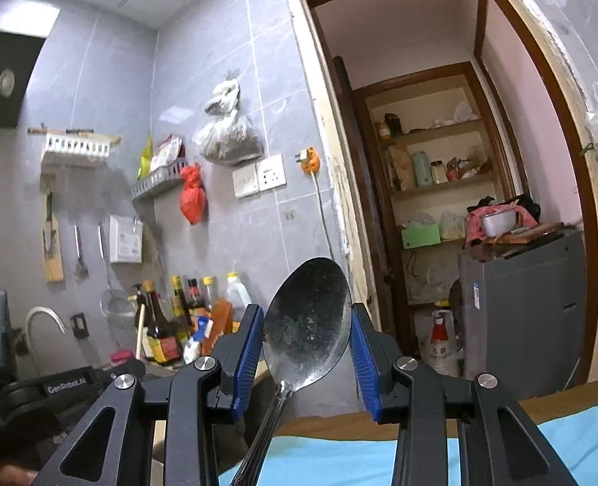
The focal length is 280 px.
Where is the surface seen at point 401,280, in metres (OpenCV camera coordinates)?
(0.685, 0.255, 1.749)

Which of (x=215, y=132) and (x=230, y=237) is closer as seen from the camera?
(x=215, y=132)

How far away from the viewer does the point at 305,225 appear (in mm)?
707

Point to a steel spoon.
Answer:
(307, 328)

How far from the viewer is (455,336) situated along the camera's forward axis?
4.412 ft

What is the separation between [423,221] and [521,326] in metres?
1.092

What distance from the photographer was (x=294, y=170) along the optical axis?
0.710 metres

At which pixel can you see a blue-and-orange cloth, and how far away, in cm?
[349,474], 23.6 cm

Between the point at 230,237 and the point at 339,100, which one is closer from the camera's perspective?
the point at 339,100

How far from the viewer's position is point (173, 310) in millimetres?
818

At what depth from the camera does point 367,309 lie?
26.18 inches

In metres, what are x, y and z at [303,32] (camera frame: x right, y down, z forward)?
(0.011, -0.647, 0.670)

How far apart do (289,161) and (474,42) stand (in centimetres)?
163.5

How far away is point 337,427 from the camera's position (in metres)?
0.338

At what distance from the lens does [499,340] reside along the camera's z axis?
2.516 feet

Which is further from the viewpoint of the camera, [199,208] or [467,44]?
[467,44]

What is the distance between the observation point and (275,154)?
2.404 ft

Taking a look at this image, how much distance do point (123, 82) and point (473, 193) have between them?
2113 mm

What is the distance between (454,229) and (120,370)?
1.882 meters
